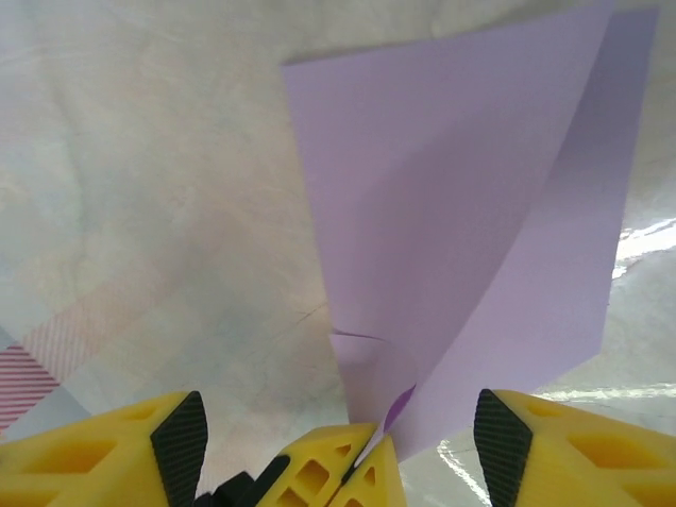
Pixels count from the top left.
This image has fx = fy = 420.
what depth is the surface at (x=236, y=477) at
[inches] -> 8.2 in
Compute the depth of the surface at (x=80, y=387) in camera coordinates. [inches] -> 20.5 in
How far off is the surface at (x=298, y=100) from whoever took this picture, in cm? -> 13.6 cm
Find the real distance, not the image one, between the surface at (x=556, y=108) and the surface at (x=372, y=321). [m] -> 0.108 m
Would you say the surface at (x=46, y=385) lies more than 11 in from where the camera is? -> yes
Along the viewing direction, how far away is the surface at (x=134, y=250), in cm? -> 24.7 cm
